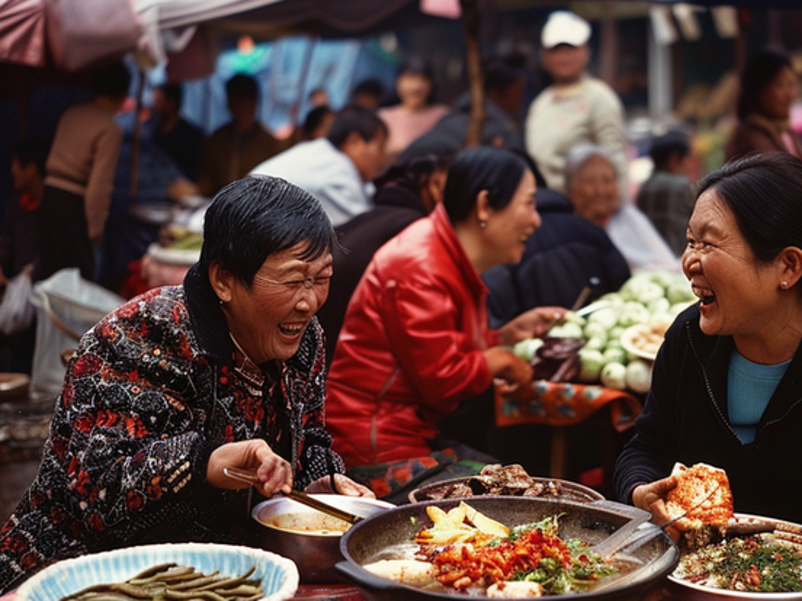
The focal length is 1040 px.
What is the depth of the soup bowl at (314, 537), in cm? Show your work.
Edge pixels: (254, 507), (394, 506)
Physical size ≈ 33.0 cm
Size in pixels = sqrt((394 - 254)^2 + (507 - 506)^2) = 140 px
Depth = focal length * physical size / size in pixels = 1040 * 33.0 / 140 = 245.1 cm
